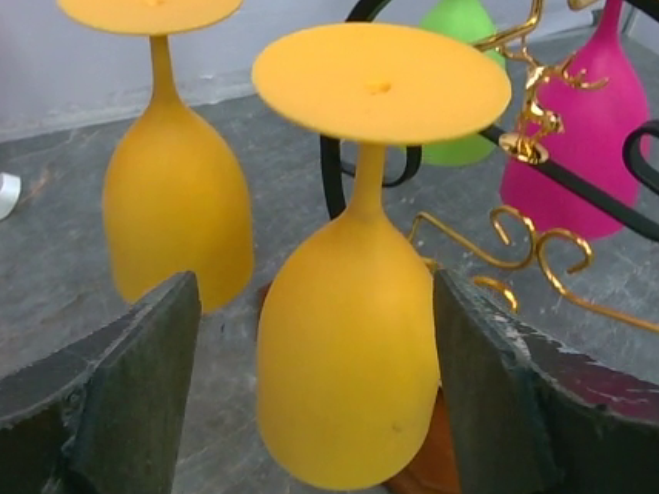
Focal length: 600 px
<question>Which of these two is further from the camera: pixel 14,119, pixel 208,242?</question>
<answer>pixel 14,119</answer>
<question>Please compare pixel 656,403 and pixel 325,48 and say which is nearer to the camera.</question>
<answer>pixel 656,403</answer>
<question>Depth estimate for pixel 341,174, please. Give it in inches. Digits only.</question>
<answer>15.5</answer>
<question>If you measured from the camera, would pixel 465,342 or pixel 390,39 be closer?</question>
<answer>pixel 465,342</answer>
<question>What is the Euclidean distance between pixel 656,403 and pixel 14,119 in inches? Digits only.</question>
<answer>24.1</answer>
